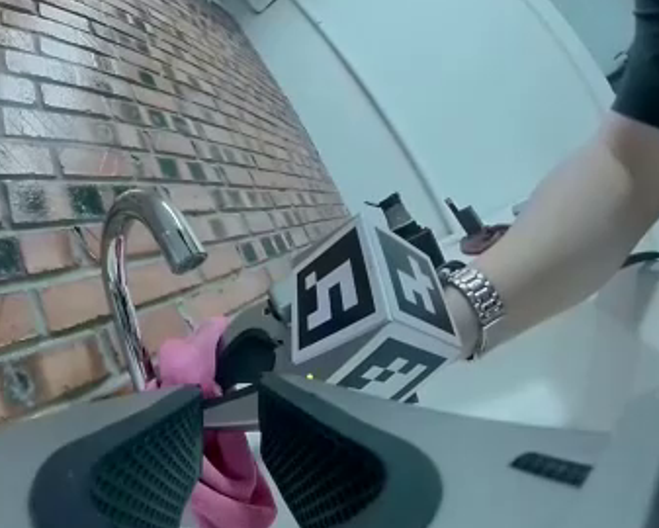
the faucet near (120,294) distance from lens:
209mm
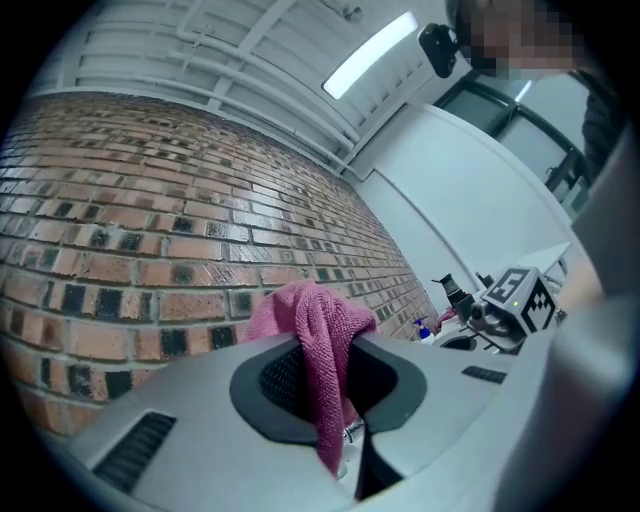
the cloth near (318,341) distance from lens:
81mm
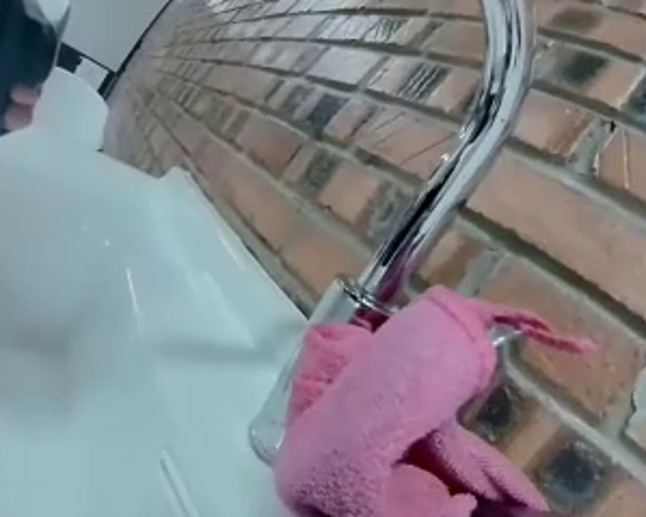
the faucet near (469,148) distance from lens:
142mm
